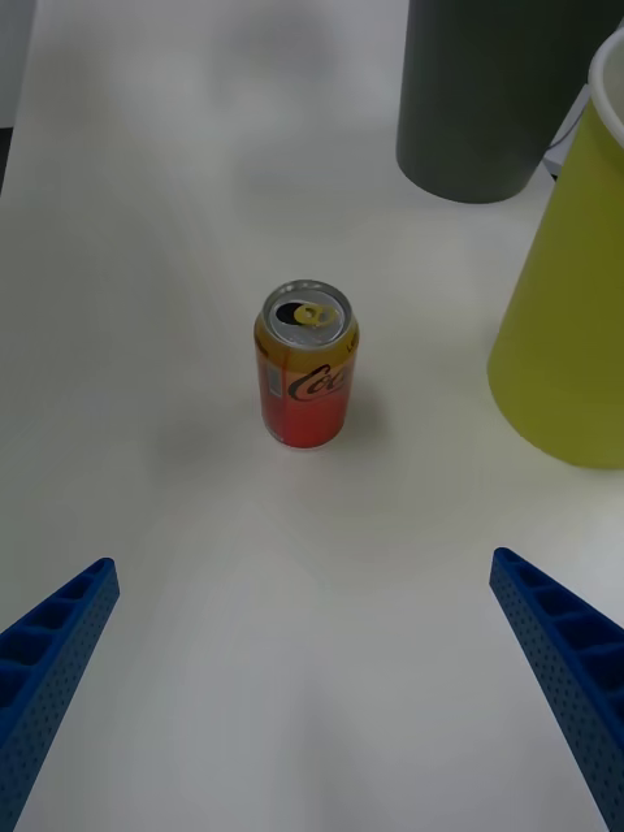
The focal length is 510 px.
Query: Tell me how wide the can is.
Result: Approx. 6.0 centimetres
